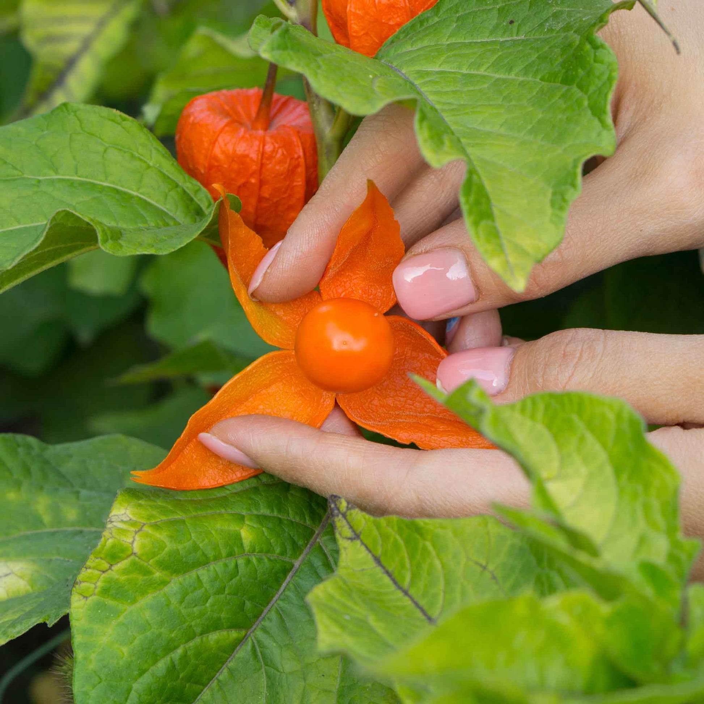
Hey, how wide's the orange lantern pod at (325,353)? 5.6 cm.
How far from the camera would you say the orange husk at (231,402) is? 19.8 cm.
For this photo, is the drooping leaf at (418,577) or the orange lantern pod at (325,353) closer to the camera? The drooping leaf.
